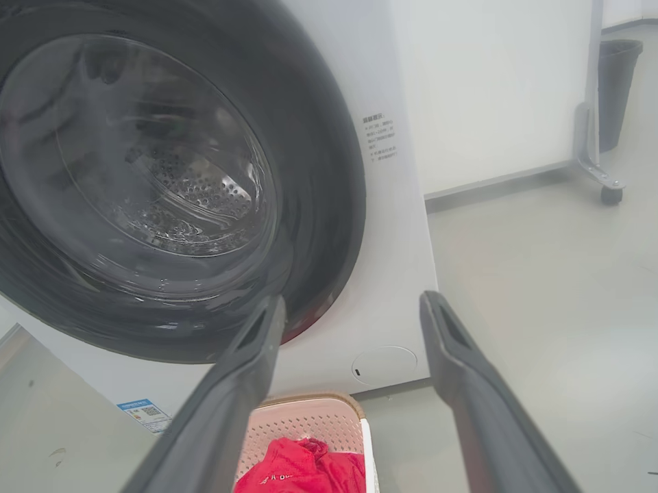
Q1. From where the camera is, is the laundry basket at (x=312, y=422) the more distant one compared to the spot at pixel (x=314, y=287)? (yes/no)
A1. Yes.

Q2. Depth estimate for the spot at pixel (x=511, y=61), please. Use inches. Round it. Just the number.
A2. 31

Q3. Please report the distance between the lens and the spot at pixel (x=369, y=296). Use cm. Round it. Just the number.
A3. 44

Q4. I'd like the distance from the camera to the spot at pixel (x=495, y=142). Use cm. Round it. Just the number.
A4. 88

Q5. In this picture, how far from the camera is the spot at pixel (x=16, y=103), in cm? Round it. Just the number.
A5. 33

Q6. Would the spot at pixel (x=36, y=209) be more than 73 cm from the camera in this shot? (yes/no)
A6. No.

